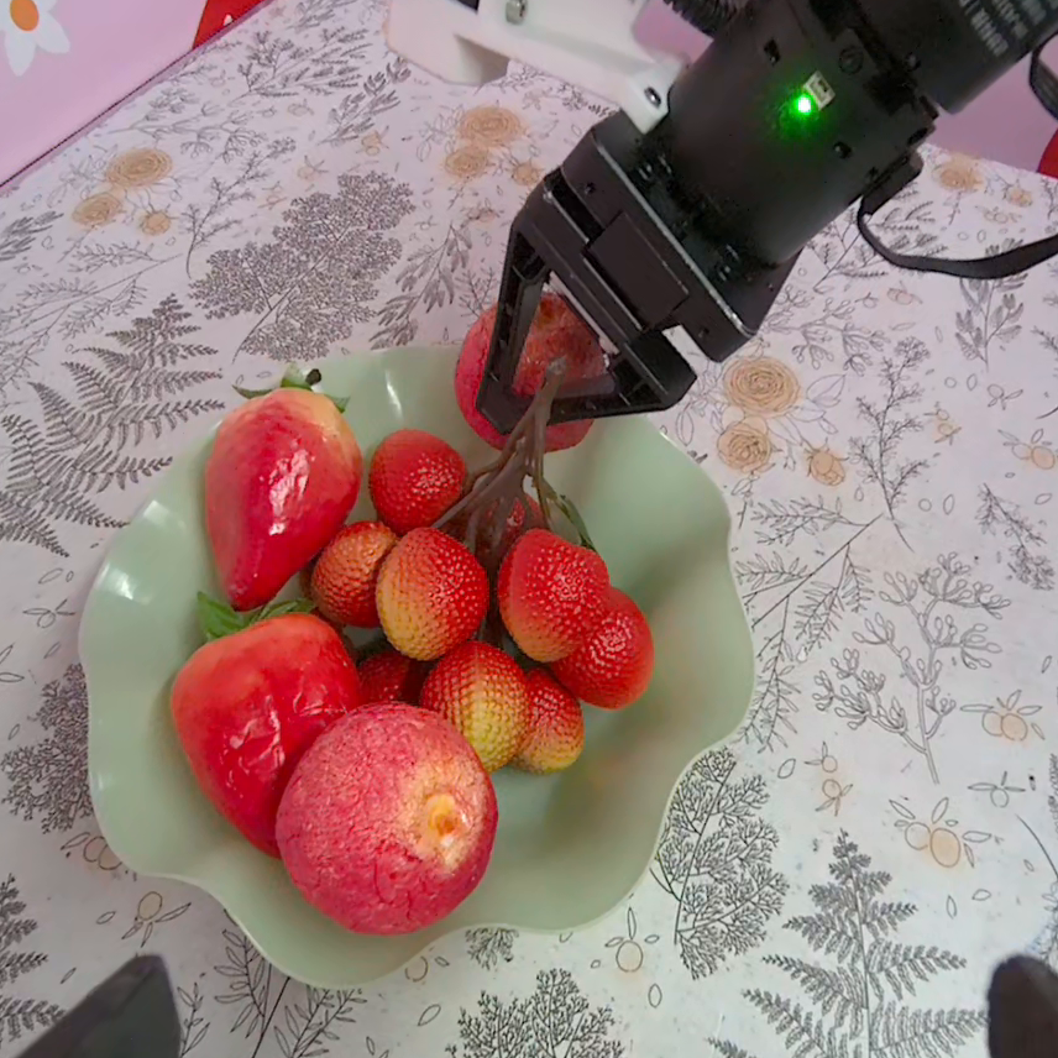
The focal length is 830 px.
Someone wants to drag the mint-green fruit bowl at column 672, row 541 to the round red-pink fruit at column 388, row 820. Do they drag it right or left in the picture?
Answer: Left
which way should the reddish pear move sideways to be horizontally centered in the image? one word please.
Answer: Right
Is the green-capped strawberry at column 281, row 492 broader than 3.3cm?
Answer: Yep
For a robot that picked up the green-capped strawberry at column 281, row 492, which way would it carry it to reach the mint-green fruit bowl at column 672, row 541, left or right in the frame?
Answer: Right
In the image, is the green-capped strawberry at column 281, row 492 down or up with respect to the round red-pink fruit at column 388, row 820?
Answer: Up
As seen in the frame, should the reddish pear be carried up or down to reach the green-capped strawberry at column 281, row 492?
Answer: Up
